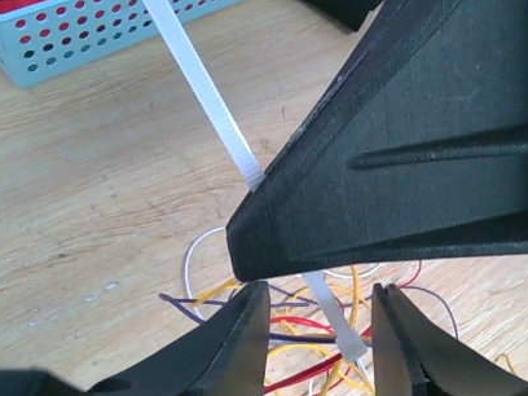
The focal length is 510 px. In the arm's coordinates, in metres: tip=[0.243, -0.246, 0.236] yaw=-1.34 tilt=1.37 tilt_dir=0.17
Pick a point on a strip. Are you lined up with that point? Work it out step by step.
Strip: at (159, 9)
Going straight down, the gripper lands at: (296, 298)
Error right in the image ≈ -0.045 m
Error up in the image ≈ 0.036 m
Image right, in the arm's axes = (cos(yaw), sin(yaw)) = (cos(-1.34), sin(-1.34)) = (0.229, -0.973)
Image up, in the arm's axes = (-sin(yaw), cos(yaw)) = (0.973, 0.229)
Move = error right * image right + error up * image up = -0.045 * (0.229, -0.973) + 0.036 * (0.973, 0.229) = (0.025, 0.052) m
New position = tip + move = (0.243, -0.246) + (0.025, 0.052) = (0.268, -0.194) m
Length of the move = sqrt(0.025^2 + 0.052^2) = 0.058 m
Lined up (within 0.02 m)? 0.058 >= 0.02, so no
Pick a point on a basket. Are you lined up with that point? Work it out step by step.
Basket: at (39, 42)
Going straight down, the gripper lands at: (296, 298)
Error right in the image ≈ -0.159 m
Error up in the image ≈ 0.251 m
Image right, in the arm's axes = (cos(yaw), sin(yaw)) = (cos(-1.34), sin(-1.34)) = (0.229, -0.973)
Image up, in the arm's axes = (-sin(yaw), cos(yaw)) = (0.973, 0.229)
Move = error right * image right + error up * image up = -0.159 * (0.229, -0.973) + 0.251 * (0.973, 0.229) = (0.208, 0.212) m
New position = tip + move = (0.243, -0.246) + (0.208, 0.212) = (0.451, -0.034) m
Length of the move = sqrt(0.208^2 + 0.212^2) = 0.297 m
Lined up (within 0.02 m)? 0.297 >= 0.02, so no
